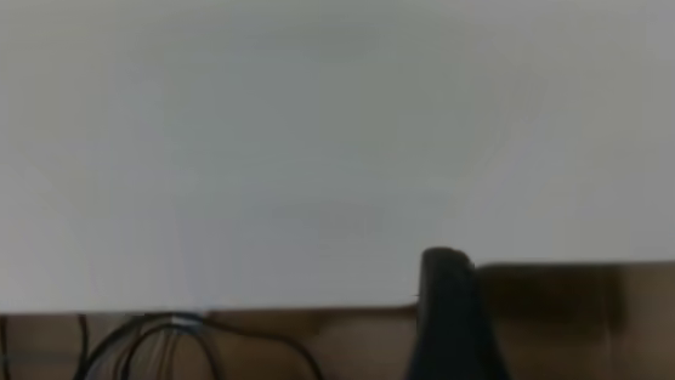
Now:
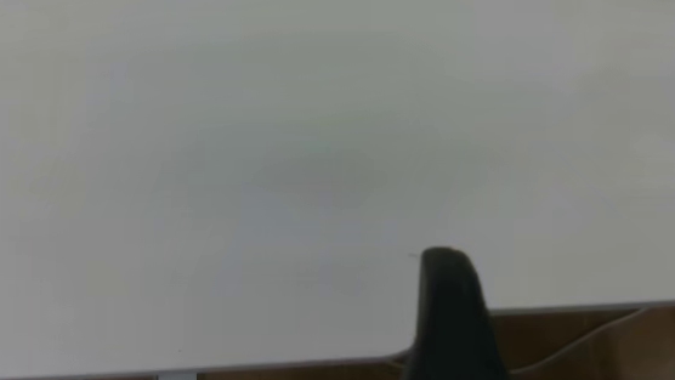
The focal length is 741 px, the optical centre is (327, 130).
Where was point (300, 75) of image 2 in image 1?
[324, 2]
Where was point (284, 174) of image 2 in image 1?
[305, 110]
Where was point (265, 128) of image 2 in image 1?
[286, 59]
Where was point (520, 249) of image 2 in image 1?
[545, 199]
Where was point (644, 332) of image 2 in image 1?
hidden
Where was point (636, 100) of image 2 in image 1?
out of view
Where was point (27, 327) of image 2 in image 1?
[45, 258]
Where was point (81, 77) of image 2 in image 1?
out of view
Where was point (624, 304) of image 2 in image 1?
[647, 259]
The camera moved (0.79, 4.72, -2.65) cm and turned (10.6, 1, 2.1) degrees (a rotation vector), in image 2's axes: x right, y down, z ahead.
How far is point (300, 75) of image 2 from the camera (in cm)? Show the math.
In image 1: (324, 2)
Lens distortion: small
Corrected for the turn = (324, 2) rotated by (-10.6, -1, -2.1) degrees = (309, 141)
Parallax in y = 141 - 75 = 66 px
Pixels from centre = 141 - 130 = 11 px
Depth = (focal length * move down - pixels from centre * move ahead) / parallax = (741 * 4.72 - 11 * (-2.65)) / 66 = (3497.52 - (-29.15)) / 66 = 3526.67 / 66 = 53.4 cm
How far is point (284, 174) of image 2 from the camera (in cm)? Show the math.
In image 1: (305, 110)
Lens distortion: small
Corrected for the turn = (305, 110) rotated by (-10.6, -1, -2.1) degrees = (293, 249)
Parallax in y = 249 - 174 = 75 px
Pixels from centre = 249 - 130 = 119 px
Depth = (focal length * move down - pixels from centre * move ahead) / parallax = (741 * 4.72 - 119 * (-2.65)) / 75 = (3497.52 - (-315.35)) / 75 = 3812.87 / 75 = 50.8 cm
